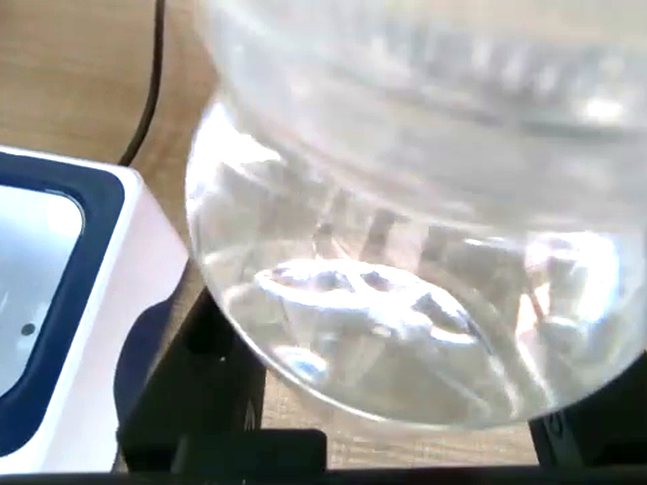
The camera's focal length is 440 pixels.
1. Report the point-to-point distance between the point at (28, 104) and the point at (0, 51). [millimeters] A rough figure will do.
50 millimetres
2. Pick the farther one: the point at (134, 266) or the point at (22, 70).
the point at (22, 70)
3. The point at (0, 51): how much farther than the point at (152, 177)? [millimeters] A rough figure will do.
40 millimetres
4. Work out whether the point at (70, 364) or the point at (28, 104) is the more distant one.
the point at (28, 104)
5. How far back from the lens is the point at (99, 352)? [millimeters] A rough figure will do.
135 millimetres
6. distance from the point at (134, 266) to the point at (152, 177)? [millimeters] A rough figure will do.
97 millimetres
